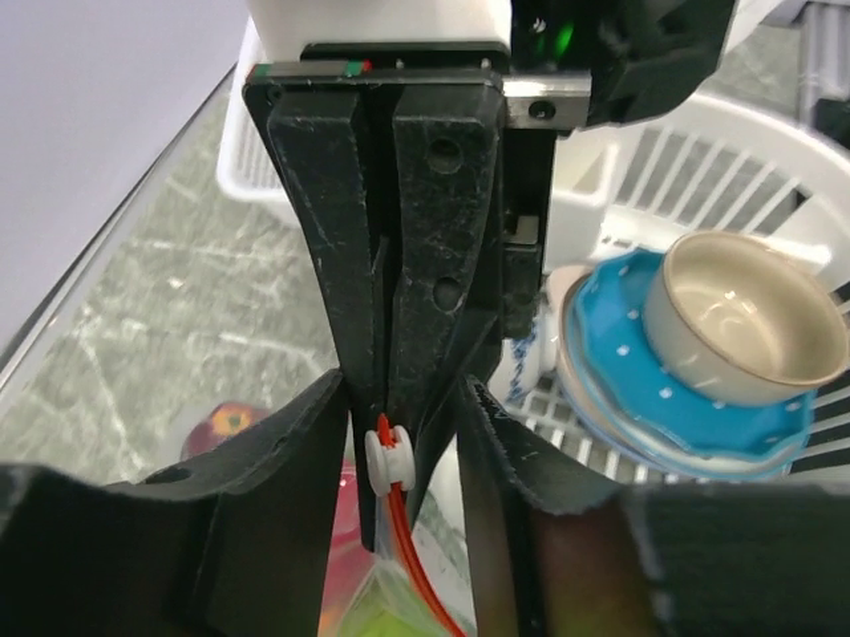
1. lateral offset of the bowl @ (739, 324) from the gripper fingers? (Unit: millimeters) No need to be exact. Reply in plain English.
About 274 mm right.
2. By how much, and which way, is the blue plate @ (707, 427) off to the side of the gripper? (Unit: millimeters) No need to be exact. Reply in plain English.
217 mm right or so.
